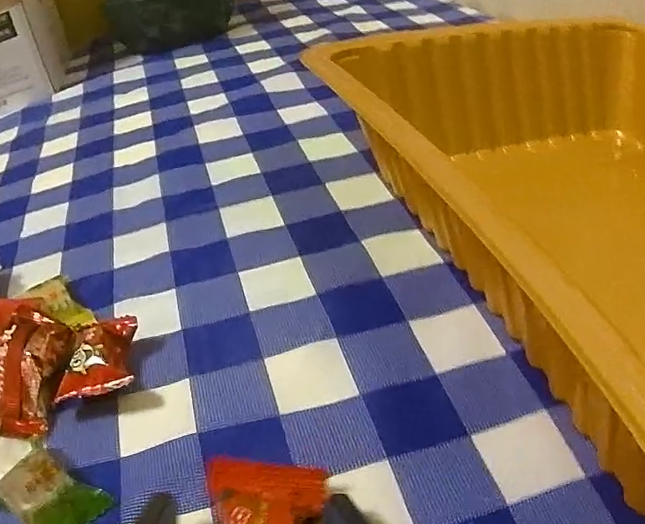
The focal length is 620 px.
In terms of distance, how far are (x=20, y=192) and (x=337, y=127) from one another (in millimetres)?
202

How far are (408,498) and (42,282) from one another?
20.2 centimetres

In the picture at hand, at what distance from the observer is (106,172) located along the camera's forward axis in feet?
1.194

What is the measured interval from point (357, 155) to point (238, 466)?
8.48 inches

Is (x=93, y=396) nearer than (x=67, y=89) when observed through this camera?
Yes

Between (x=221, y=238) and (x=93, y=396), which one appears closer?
(x=93, y=396)

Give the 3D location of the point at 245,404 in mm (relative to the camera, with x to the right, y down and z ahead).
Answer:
(-26, 48, 205)

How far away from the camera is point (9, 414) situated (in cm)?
20.3

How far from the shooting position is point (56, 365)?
214 mm

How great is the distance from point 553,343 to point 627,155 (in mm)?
203

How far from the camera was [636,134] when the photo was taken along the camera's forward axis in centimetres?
33.4

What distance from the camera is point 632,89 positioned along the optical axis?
0.329 m

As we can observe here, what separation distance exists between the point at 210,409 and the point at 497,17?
1.649 feet

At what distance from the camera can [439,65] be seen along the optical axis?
1.016 ft

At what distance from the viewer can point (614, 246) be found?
0.258 metres

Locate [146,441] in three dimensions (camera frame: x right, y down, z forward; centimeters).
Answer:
(-5.8, 5.9, 19.5)

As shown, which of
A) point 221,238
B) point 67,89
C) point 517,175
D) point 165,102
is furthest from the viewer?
point 67,89

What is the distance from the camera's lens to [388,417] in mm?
195

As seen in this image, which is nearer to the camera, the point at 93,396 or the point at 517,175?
the point at 93,396

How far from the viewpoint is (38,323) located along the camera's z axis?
22.2cm

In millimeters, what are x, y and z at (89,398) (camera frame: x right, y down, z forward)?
(-85, 49, 214)

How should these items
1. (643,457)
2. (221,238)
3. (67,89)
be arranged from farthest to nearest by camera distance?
(67,89) → (221,238) → (643,457)

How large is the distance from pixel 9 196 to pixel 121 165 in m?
0.075
